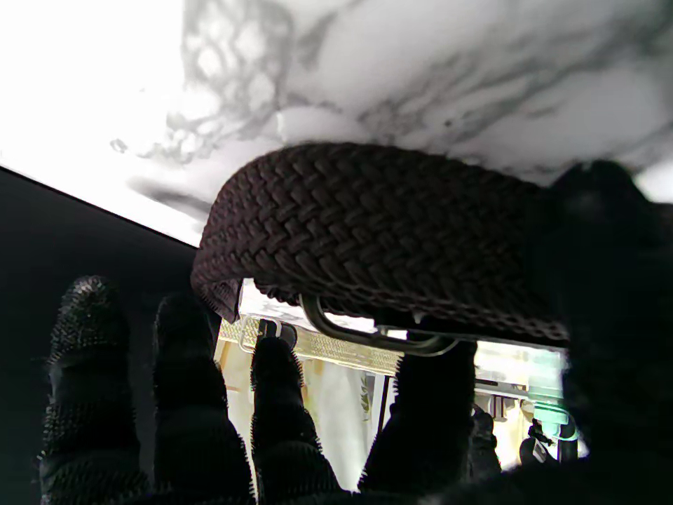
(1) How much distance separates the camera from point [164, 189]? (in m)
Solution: 0.12 metres
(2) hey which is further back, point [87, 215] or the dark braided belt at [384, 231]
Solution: point [87, 215]
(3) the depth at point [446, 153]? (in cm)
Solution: 9 centimetres
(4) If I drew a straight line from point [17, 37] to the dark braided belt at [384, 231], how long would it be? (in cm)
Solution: 8 centimetres
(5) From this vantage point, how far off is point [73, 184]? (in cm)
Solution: 13 centimetres
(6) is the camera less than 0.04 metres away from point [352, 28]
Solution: nope
